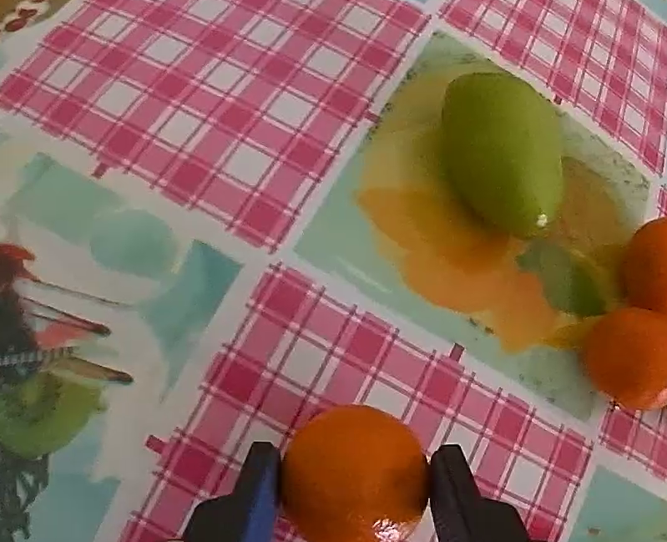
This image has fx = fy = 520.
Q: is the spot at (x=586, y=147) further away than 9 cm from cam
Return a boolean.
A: true
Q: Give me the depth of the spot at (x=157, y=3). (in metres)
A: 0.170 m
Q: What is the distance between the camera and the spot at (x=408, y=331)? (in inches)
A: 5.9 in
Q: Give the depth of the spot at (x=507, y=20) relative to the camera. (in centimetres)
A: 20.2 cm
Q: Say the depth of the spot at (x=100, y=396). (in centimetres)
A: 12.6 cm
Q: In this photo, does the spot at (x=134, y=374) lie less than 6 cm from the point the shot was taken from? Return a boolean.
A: false
